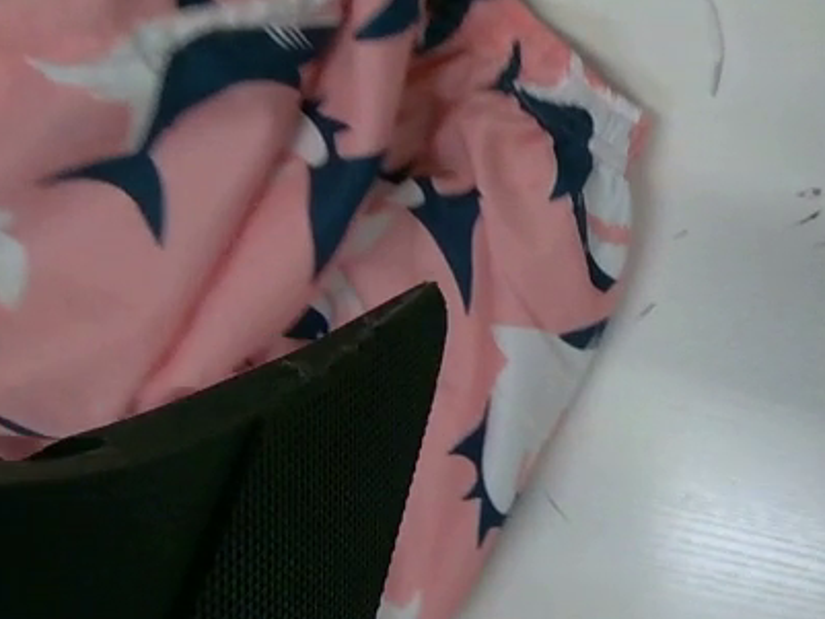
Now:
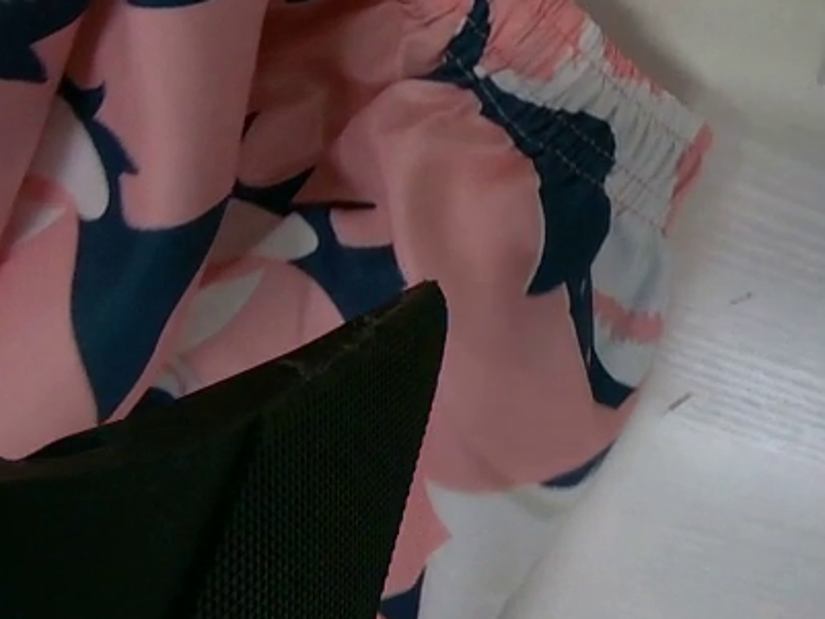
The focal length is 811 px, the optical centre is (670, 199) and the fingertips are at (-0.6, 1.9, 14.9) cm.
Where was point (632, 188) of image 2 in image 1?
[604, 148]
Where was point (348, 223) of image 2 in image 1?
[442, 181]
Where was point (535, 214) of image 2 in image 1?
[551, 159]
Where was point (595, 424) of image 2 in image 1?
[593, 301]
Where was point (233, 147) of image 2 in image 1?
[391, 128]
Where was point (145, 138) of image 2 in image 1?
[357, 109]
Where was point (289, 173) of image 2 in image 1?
[404, 160]
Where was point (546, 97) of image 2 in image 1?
[553, 97]
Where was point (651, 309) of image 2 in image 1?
[620, 223]
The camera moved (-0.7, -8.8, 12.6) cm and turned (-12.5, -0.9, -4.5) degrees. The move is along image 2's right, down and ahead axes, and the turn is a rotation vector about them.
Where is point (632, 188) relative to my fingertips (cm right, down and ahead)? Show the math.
In image 1: (604, 148)
Lens distortion: small
With the camera's turn undone = (604, 148) rotated by (12.5, 0.9, 4.5) degrees = (626, -40)
Parallax in y = -40 - 188 = -228 px
Pixels from centre = -40 - 199 = -239 px
Depth = (focal length × move down - pixels from centre × move ahead) / parallax = (811 × (-8.8) - (-239) × 12.6) / (-228) = (-7136.8 - (-3011.4)) / (-228) = -4125.4 / (-228) = 18.1 cm
Right of the camera = (x - centre x) × depth / focal length = (632 - 670) × 18.1 / 811 = -0.8 cm
Down from the camera = (y - centre y) × depth / focal length = (188 - 199) × 18.1 / 811 = -0.2 cm
From the fingertips = (right, down, depth) - fingertips = (-0.8, -0.2, 18.1) - (-0.6, 1.9, 14.9) = (-0.2, -2.1, 3.2) cm
If I closed now, would that point be between the fingertips? no
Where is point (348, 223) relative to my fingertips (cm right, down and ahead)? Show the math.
In image 1: (442, 181)
Lens distortion: small
With the camera's turn undone = (442, 181) rotated by (12.5, 0.9, 4.5) degrees = (458, -17)
Parallax in y = -17 - 223 = -240 px
Pixels from centre = -17 - 199 = -216 px
Depth = (focal length × move down - pixels from centre × move ahead) / parallax = (811 × (-8.8) - (-216) × 12.6) / (-240) = (-7136.8 - (-2721.6)) / (-240) = -4415.2 / (-240) = 18.4 cm
Right of the camera = (x - centre x) × depth / focal length = (348 - 670) × 18.4 / 811 = -7.3 cm
Down from the camera = (y - centre y) × depth / focal length = (223 - 199) × 18.4 / 811 = 0.5 cm
From the fingertips = (right, down, depth) - fingertips = (-7.3, 0.5, 18.4) - (-0.6, 1.9, 14.9) = (-6.7, -1.4, 3.5) cm
If I closed now, would that point be between the fingertips? no
